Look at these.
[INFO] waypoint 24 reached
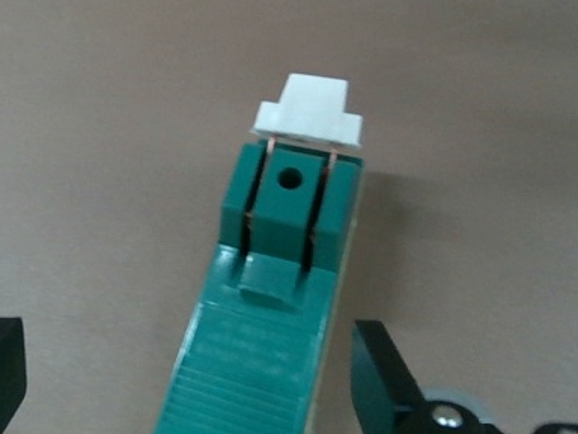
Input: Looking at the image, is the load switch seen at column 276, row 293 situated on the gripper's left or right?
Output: Right for the load switch seen at column 276, row 293.
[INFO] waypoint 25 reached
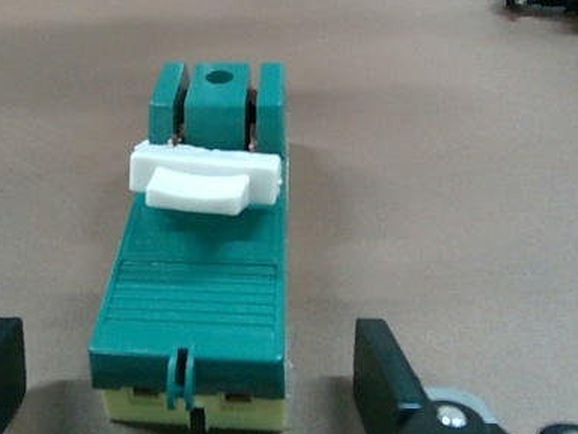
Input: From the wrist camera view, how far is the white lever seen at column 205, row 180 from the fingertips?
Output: Approximately 5.1 cm.
